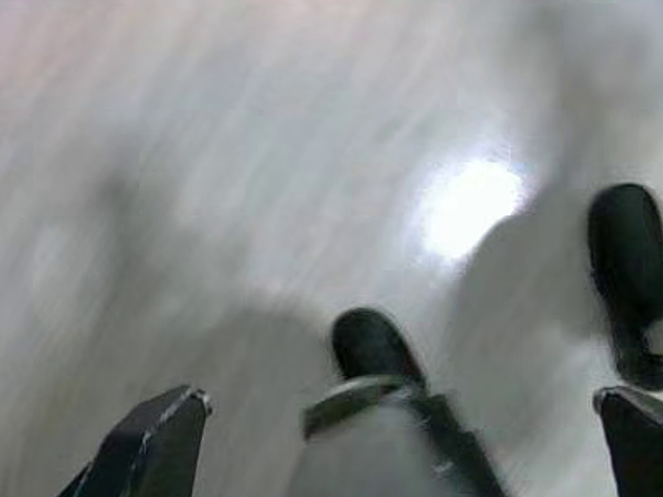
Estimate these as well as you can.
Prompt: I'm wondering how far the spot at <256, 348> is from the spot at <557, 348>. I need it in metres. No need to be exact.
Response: About 0.28 m.

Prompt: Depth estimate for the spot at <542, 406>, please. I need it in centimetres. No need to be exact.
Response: Its depth is about 62 cm.

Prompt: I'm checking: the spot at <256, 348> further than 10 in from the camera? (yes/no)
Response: Yes

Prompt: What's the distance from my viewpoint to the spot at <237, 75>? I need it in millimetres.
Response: About 619 mm from the camera.

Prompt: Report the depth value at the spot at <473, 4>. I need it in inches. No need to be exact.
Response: Roughly 24 in from the viewpoint.

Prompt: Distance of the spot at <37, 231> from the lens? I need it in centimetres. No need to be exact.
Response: Roughly 63 cm from the viewpoint.

